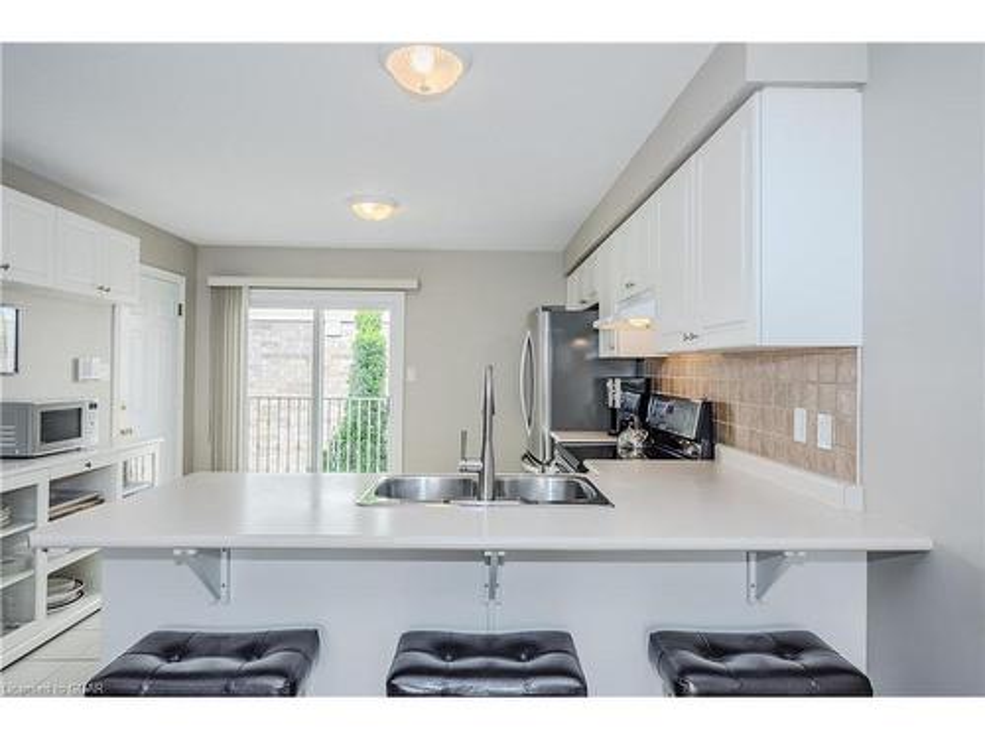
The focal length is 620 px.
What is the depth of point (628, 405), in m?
3.912
